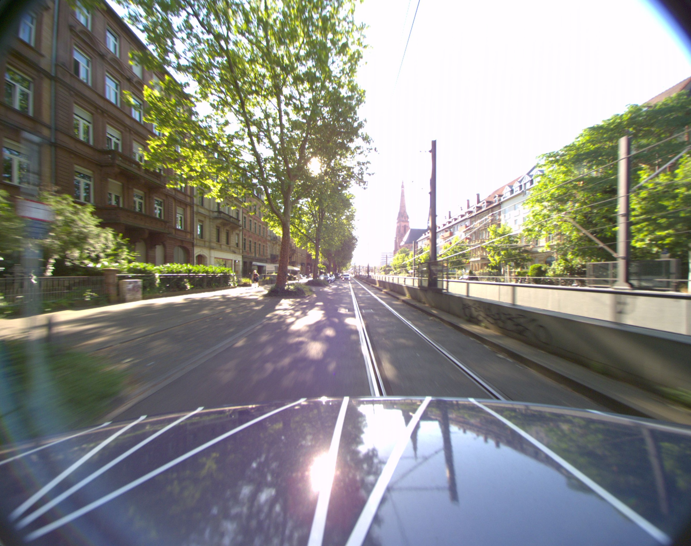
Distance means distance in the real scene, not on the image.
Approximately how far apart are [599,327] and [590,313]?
2.30ft

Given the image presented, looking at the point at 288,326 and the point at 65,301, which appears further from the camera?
the point at 65,301

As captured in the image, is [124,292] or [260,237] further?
[260,237]

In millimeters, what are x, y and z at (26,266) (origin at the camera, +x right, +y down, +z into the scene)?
(-3449, -99, 2612)

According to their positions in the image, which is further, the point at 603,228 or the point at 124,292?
the point at 603,228

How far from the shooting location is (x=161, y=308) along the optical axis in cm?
1051

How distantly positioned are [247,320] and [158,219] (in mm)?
16120

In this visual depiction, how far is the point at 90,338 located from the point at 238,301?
7.74 m

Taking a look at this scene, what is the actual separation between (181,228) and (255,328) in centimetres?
2242

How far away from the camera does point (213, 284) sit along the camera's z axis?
61.8 feet

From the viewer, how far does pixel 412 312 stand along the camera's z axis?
10.4m

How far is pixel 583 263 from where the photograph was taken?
982 inches

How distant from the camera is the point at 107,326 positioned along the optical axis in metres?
6.97

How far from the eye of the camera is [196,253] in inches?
1023

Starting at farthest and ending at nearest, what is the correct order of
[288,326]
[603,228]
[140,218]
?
1. [603,228]
2. [140,218]
3. [288,326]

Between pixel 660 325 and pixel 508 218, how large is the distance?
144 feet

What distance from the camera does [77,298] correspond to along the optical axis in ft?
34.1

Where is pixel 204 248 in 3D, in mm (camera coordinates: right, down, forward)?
(-15979, -3105, 27196)

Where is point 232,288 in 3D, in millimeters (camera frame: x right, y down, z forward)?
(-10051, 1145, 21242)

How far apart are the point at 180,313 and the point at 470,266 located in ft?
205

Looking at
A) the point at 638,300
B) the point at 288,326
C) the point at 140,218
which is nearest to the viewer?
the point at 288,326

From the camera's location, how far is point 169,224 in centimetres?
2192

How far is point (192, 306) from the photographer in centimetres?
1109
